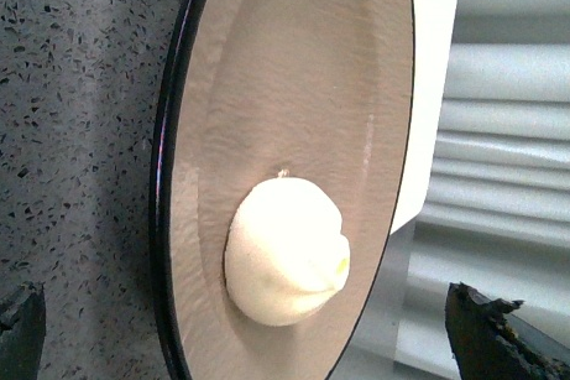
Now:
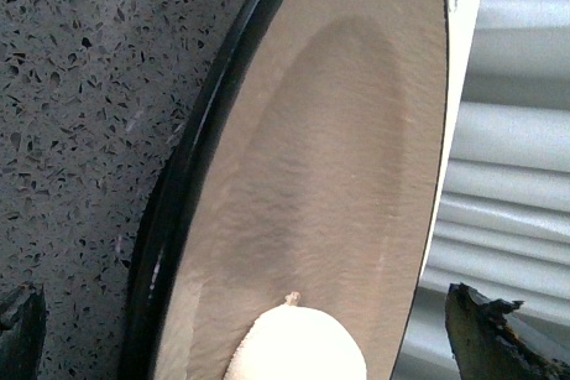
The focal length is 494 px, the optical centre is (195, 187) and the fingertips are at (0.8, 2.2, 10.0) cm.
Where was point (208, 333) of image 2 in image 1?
[213, 194]
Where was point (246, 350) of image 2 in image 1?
[245, 205]
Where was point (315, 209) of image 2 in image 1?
[300, 109]
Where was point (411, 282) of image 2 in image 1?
[394, 184]
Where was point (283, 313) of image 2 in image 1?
[273, 180]
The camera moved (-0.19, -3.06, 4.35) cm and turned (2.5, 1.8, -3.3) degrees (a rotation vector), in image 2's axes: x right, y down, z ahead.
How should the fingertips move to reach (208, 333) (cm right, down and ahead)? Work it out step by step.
Same point in image 1: (213, 194)
Lens distortion: small
Corrected for the turn = (213, 194) rotated by (-2.5, -1.8, 3.3) degrees = (196, 216)
Parallax in y = 216 − 333 = -117 px
Pixels from centre = 216 − 187 = 29 px
Depth = (focal length × move down − pixels from centre × move ahead) ÷ parallax = (494 × (-3.06) − 29 × 4.35) ÷ (-117) = (-1511.64 − 126.15) ÷ (-117) = -1637.79 ÷ (-117) = 14.0 cm
Right of the camera = (x − centre x) × depth ÷ focal length = (208 − 195) × 14.0 ÷ 494 = 0.4 cm
Down from the camera = (y − centre y) × depth ÷ focal length = (333 − 187) × 14.0 ÷ 494 = 4.1 cm
Offset = (right, down, depth) − fingertips = (0.4, 4.1, 14.0) − (0.8, 2.2, 10.0) = (-0.4, 1.9, 4.0) cm
Between the fingers? no
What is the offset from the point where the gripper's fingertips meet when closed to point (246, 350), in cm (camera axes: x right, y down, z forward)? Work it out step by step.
Same point in image 1: (245, 205)
Lens distortion: small
Corrected for the turn = (245, 205) rotated by (-2.5, -1.8, 3.3) degrees = (228, 229)
Parallax in y = 229 − 350 = -121 px
Pixels from centre = 229 − 187 = 42 px
Depth = (focal length × move down − pixels from centre × move ahead) ÷ parallax = (494 × (-3.06) − 42 × 4.35) ÷ (-121) = (-1511.64 − 182.7) ÷ (-121) = -1694.34 ÷ (-121) = 14.0 cm
Right of the camera = (x − centre x) × depth ÷ focal length = (246 − 195) × 14.0 ÷ 494 = 1.4 cm
Down from the camera = (y − centre y) × depth ÷ focal length = (350 − 187) × 14.0 ÷ 494 = 4.6 cm
Offset = (right, down, depth) − fingertips = (1.4, 4.6, 14.0) − (0.8, 2.2, 10.0) = (0.6, 2.4, 4.0) cm
Between the fingers? no
